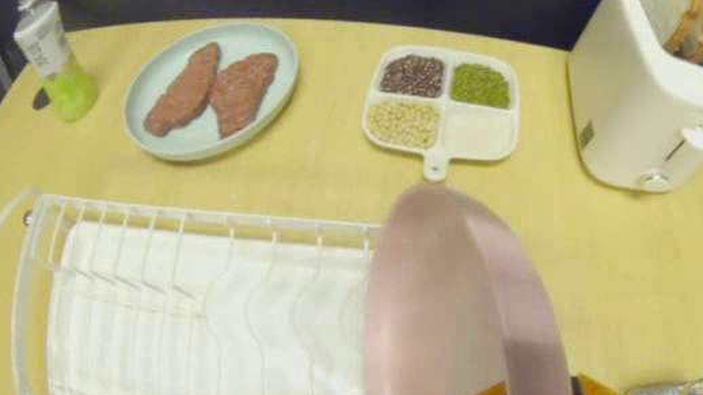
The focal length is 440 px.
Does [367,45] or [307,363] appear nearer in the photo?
[307,363]

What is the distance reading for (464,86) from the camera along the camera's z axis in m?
0.482

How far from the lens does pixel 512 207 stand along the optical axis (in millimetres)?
398

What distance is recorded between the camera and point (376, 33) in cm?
56.9

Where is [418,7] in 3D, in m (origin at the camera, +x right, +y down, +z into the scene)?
(0.071, -0.315, 0.582)

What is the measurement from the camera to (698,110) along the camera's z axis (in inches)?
10.62

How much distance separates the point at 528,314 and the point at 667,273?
35.2 cm

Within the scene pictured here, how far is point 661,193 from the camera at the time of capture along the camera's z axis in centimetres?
40.0

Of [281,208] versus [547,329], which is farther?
[281,208]

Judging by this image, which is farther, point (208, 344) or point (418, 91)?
point (418, 91)

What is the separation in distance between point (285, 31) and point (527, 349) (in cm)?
58.4

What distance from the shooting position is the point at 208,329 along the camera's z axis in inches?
13.51

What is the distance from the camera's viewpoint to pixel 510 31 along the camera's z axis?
58.9 cm

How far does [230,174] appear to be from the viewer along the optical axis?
43.4 cm

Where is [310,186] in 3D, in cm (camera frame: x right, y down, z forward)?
(-4.1, -1.2, 42.1)

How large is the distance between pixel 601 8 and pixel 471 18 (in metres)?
0.224

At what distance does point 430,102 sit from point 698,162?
11.40 inches
